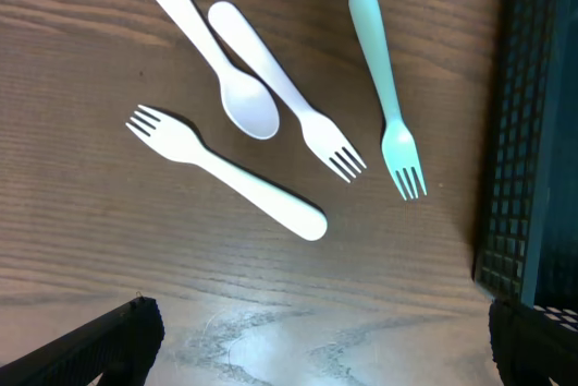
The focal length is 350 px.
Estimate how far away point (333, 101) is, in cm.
26.3
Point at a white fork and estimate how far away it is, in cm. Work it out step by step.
Location: (162, 132)
Endpoints: (134, 115), (322, 235)
Size in pixels = sqrt((322 - 134)^2 + (235 - 115)^2) = 223 px
Physical size ≈ 15.9 cm
Depth = focal length * physical size / size in pixels = 350 * 15.9 / 223 = 25.0 cm
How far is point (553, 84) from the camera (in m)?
0.191
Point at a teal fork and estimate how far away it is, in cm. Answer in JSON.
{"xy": [400, 152], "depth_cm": 26.3}
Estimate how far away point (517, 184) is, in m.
0.218
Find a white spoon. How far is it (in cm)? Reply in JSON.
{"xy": [247, 99], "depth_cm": 25.3}
